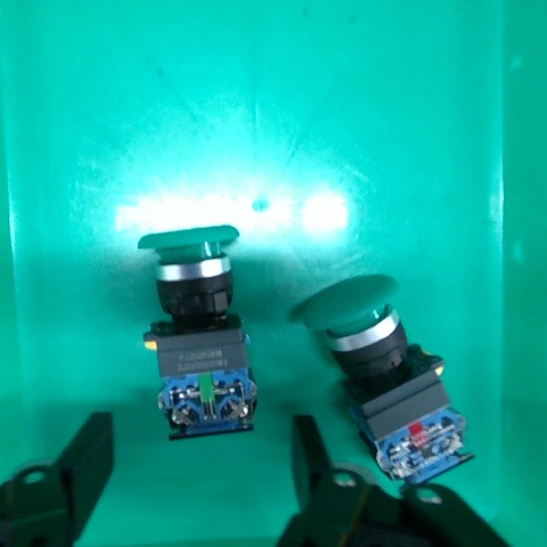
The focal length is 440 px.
Measured sideways from the fingers, the position of the green tray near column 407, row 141 is 85 mm right.
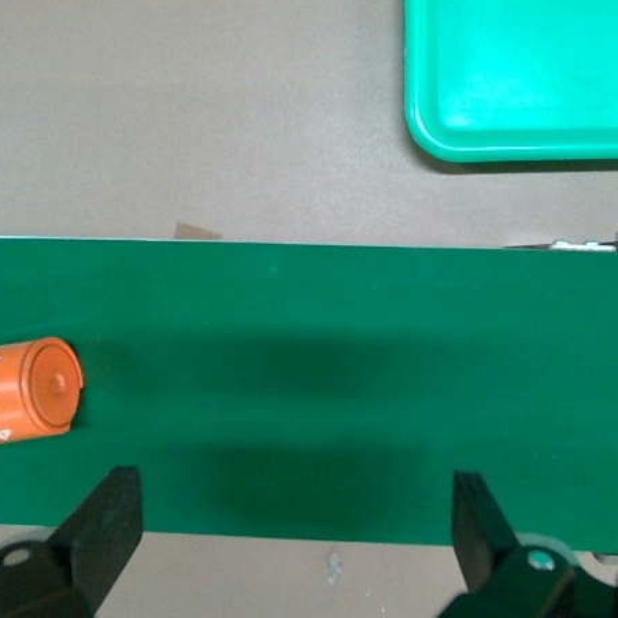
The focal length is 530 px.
Measured sideways from the fingers, the position of the orange cylinder is 124 mm left.
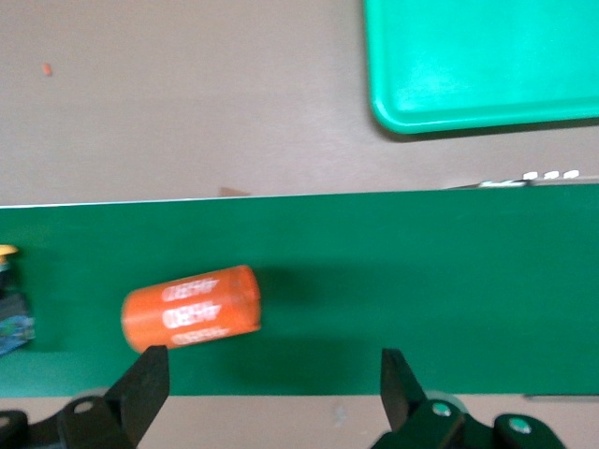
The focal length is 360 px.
Measured sideways from the fingers, the position of the green tray near column 460, row 65 is 151 mm right.
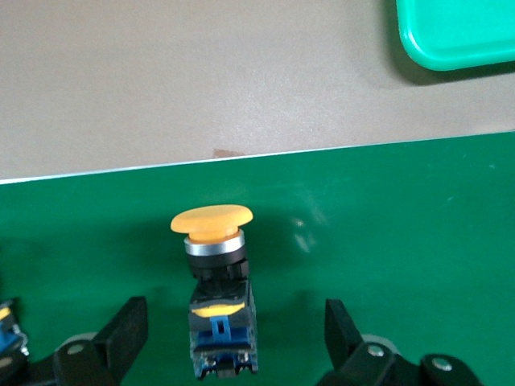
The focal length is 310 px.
Measured sideways from the fingers, the position of the green tray near column 397, row 229 is 87 mm right.
